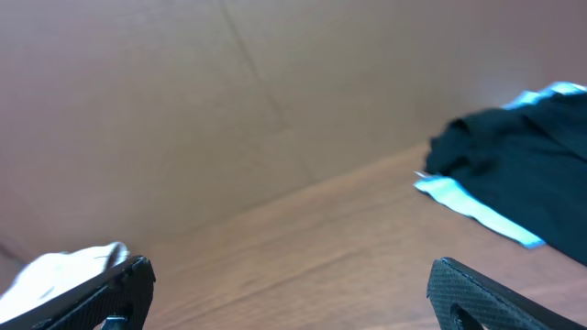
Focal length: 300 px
### How far forward of the tool tip is the black fabric near (512,152), along the tool axis? Report lengths in m.
About 0.284 meters along the axis.

### What's the horizontal offset of the black fabric near (512,152) from the tool tip in this view? Report lengths in m.
Roughly 0.285 meters to the right for the black fabric near (512,152).

